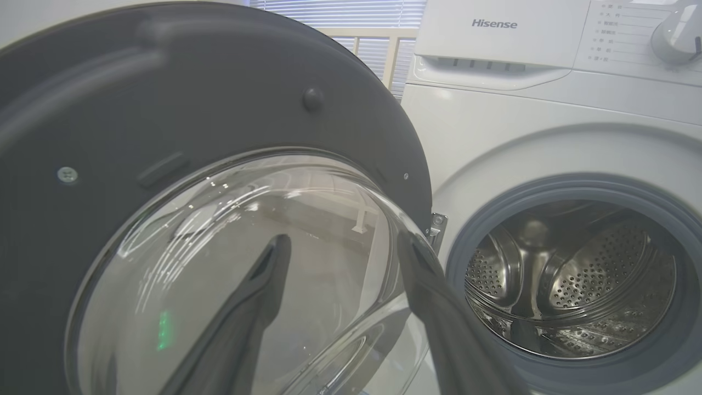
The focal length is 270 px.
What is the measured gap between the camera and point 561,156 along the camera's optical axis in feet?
1.06

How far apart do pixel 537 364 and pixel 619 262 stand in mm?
332

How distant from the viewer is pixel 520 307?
2.112 ft

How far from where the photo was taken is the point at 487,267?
0.67 m

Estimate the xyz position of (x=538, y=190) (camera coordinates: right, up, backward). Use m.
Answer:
(0.239, 0.000, -0.341)

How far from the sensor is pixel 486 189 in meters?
0.37

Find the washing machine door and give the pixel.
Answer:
(164, 125)

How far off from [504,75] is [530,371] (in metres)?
0.42

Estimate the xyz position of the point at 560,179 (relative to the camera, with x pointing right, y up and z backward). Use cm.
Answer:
(25.9, 1.3, -32.9)

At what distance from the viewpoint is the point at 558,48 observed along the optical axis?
0.984 ft

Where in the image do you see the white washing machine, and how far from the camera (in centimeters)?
[494, 120], 33.9 centimeters

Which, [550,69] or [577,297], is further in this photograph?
[577,297]

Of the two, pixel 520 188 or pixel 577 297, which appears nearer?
pixel 520 188

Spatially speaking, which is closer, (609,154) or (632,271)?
(609,154)

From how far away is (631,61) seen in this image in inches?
10.73

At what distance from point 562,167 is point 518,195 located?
59mm

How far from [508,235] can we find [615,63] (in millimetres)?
451

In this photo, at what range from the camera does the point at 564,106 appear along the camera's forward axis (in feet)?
1.00

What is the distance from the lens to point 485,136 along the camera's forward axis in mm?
346
